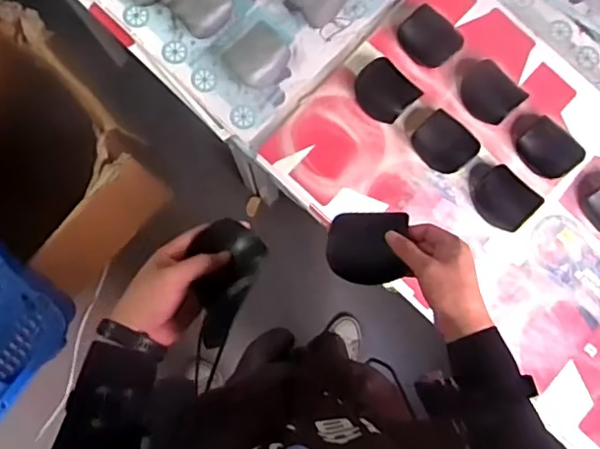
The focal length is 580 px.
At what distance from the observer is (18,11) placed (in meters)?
1.108

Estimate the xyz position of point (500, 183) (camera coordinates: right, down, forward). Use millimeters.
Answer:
(318, -65, 904)

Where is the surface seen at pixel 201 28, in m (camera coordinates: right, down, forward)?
(-0.154, -0.307, 0.909)

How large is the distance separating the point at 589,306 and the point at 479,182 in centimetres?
27.3

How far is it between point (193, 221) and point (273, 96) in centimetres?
88.2

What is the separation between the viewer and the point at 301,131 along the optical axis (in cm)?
91.3

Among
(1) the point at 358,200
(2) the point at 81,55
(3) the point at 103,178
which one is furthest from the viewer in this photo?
(2) the point at 81,55

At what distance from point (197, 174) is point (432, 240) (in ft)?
3.765

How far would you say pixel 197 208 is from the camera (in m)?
1.716

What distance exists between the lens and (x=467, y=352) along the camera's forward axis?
59.5 cm

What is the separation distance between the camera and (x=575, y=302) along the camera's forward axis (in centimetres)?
91.6

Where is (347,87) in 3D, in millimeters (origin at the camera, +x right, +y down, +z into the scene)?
(76, -219, 918)

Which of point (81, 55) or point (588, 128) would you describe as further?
point (81, 55)

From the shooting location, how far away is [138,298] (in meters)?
0.572

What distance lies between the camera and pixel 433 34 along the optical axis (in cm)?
90.8

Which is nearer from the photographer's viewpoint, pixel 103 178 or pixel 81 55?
pixel 103 178

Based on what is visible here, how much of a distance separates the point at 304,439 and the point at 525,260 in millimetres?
571

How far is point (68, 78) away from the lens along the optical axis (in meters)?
1.077

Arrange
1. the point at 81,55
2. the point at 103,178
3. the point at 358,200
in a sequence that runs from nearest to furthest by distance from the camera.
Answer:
the point at 358,200 → the point at 103,178 → the point at 81,55

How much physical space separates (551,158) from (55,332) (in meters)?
0.809

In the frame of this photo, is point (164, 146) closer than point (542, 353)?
No

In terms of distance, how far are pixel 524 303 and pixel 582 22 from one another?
48.2 centimetres

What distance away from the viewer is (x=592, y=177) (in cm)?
91.9
